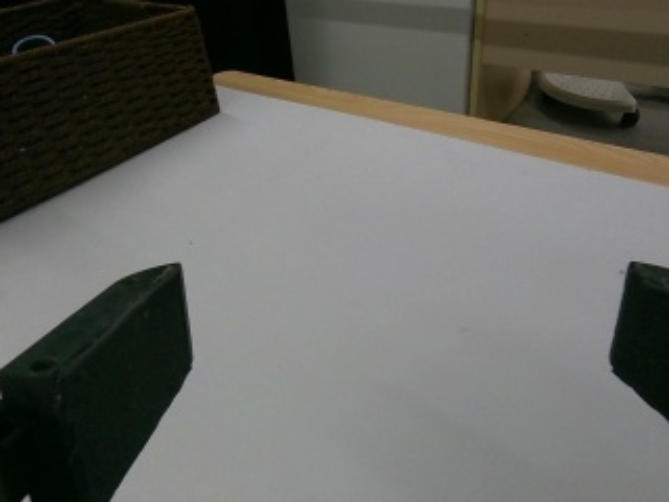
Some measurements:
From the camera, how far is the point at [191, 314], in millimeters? ~307 millimeters
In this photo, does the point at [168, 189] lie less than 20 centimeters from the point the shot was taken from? no
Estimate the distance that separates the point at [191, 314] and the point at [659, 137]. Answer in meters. ~1.709 meters
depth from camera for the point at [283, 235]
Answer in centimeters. ~36.3 centimeters
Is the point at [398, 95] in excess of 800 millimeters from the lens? yes
